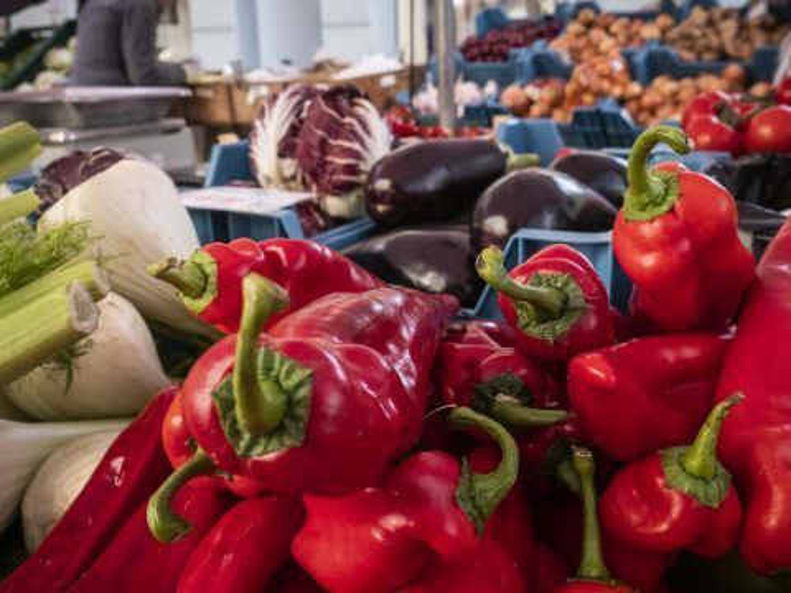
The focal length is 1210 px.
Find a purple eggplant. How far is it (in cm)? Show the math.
Position in the image: (435, 180)
Edge pixels: (366, 200), (531, 155)
Apparent size = √((531 − 366)² + (200 − 155)²) = 171 px
Physical size ≈ 19.5 cm
Depth = focal length × physical size ÷ apparent size = 1210 × 19.5 ÷ 171 = 138.0 cm
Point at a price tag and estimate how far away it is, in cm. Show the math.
Position in the image: (243, 200)
Edge pixels: (182, 200), (312, 198)
Apparent size = √((312 − 182)² + (200 − 198)²) = 130 px
Physical size ≈ 15.1 cm
Depth = focal length × physical size ÷ apparent size = 1210 × 15.1 ÷ 130 = 140.5 cm
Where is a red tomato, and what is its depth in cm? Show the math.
Position in the image: (714, 135)
Edge pixels: (689, 124), (744, 147)
Apparent size = √((744 − 689)² + (147 − 124)²) = 60 px
Physical size ≈ 8.4 cm
Depth = focal length × physical size ÷ apparent size = 1210 × 8.4 ÷ 60 = 169.4 cm
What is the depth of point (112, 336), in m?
1.060
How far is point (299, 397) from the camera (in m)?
0.754
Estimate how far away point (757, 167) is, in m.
1.597
